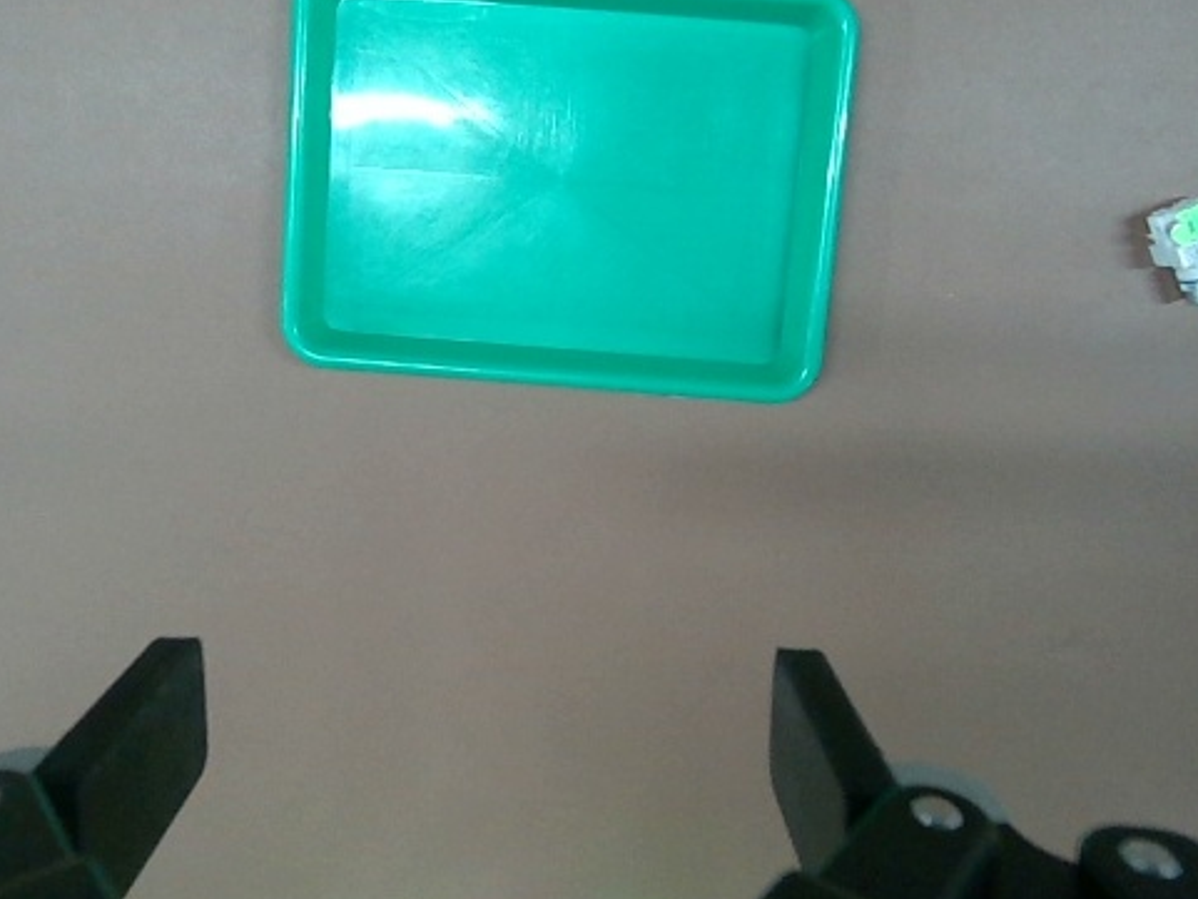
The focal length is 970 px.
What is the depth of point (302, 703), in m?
0.662
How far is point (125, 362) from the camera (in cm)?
63.1
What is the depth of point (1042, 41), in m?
0.593
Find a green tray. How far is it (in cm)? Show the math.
Position in the image: (312, 183)
Endpoints: (289, 157), (841, 196)
Span in the image = √((841 − 289)² + (196 − 157)²) = 553 px
Real span ≈ 33.7 cm
Distance = focal length × real span / span in the image = 970 × 33.7 / 553 = 59.1 cm
